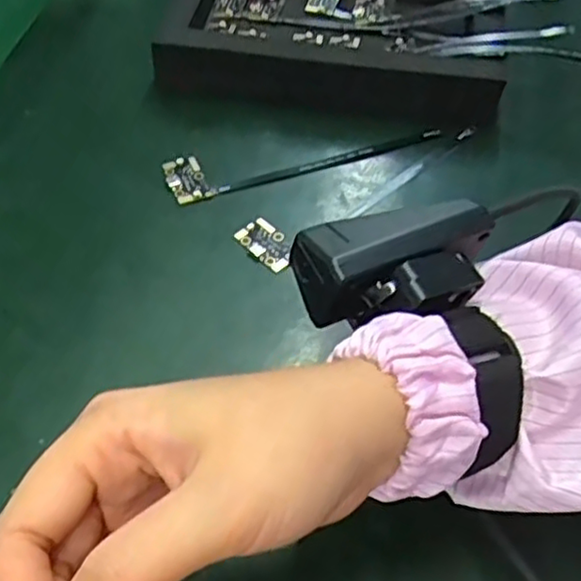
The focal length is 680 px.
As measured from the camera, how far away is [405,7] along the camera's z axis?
0.51m

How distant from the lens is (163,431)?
0.18 meters

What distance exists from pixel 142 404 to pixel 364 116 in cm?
30.6

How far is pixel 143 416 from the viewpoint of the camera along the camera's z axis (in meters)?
0.18

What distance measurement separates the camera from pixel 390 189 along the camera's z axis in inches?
16.10

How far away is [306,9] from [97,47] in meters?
0.15

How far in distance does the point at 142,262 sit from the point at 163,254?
0.040 feet

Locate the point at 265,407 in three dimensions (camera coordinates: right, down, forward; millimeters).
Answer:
(-7, 32, 184)

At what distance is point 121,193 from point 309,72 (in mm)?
140

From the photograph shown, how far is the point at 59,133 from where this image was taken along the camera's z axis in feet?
1.35

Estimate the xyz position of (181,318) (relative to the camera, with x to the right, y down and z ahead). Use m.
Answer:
(-0.055, 0.014, 0.342)

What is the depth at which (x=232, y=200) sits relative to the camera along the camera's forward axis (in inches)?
15.47

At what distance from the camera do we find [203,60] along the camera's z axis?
43.2 cm

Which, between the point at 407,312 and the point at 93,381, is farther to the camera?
the point at 93,381

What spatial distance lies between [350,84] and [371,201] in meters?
0.08

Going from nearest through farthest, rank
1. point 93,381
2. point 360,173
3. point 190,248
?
1. point 93,381
2. point 190,248
3. point 360,173

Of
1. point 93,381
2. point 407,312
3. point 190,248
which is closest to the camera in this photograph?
point 407,312

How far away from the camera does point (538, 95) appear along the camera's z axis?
45.2cm

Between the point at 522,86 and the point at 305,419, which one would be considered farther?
the point at 522,86

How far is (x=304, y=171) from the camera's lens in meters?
0.41

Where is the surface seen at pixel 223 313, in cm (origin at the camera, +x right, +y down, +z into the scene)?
(-3.4, 1.2, 34.4)

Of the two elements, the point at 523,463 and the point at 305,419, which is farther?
the point at 523,463

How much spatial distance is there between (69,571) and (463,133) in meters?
0.35
